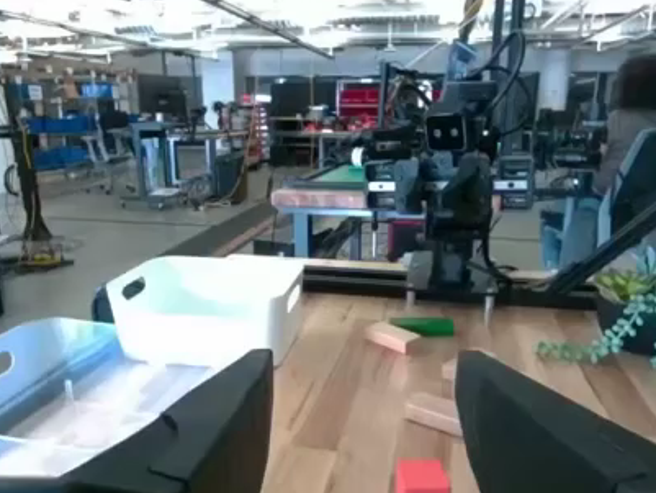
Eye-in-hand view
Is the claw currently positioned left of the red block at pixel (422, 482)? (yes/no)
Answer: Yes
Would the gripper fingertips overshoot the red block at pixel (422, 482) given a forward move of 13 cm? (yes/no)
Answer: No
